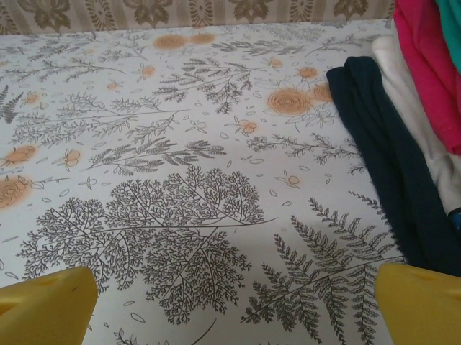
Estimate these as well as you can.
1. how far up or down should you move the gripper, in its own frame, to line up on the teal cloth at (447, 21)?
up by 0.083 meters
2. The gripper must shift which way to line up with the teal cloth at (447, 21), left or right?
right
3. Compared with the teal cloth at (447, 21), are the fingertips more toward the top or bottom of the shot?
bottom
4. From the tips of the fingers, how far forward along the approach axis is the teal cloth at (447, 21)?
0.119 meters
